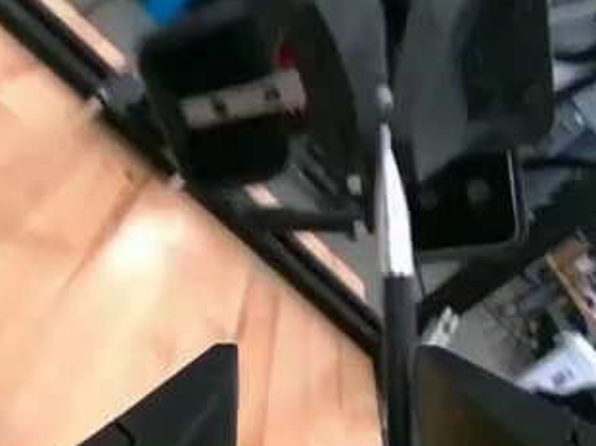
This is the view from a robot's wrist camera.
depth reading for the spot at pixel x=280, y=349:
57.1 centimetres.
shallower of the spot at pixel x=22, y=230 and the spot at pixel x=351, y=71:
The spot at pixel x=351, y=71.
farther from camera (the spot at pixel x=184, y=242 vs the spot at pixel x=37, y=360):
The spot at pixel x=184, y=242.
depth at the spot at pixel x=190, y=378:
8.8 centimetres.
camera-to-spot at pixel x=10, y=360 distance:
32.6 centimetres.
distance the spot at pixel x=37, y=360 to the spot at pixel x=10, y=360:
1.8 centimetres.
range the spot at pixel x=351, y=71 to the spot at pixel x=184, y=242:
44.1 centimetres.
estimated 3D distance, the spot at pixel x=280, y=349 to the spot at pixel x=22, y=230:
26.1 centimetres.
